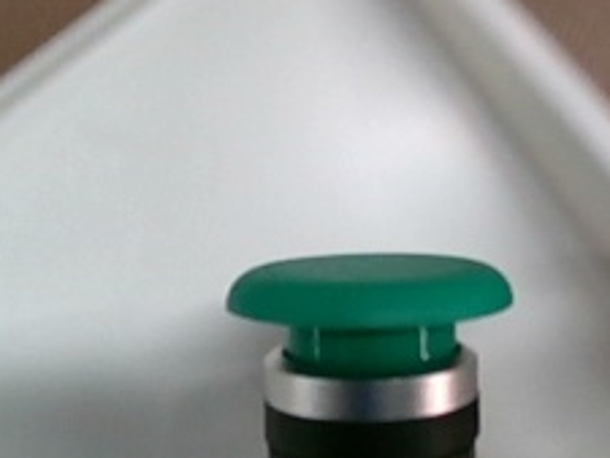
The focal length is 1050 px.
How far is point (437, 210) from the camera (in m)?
0.21
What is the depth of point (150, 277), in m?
0.21
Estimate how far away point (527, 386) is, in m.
0.22
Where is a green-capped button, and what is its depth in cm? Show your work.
Position in the image: (367, 315)
Opposite edges: (239, 317), (481, 317)
Span in pixels = 481 − 239 = 242 px
Physical span ≈ 3.4 cm
Distance = focal length × physical span ÷ span in pixels = 1050 × 3.4 ÷ 242 = 14.8 cm
